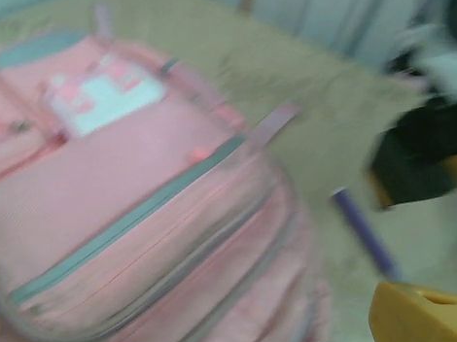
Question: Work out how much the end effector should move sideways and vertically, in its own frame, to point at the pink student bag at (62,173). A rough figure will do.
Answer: Left by 9 cm, down by 6 cm

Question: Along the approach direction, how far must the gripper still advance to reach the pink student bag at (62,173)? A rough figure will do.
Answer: Roughly 19 cm

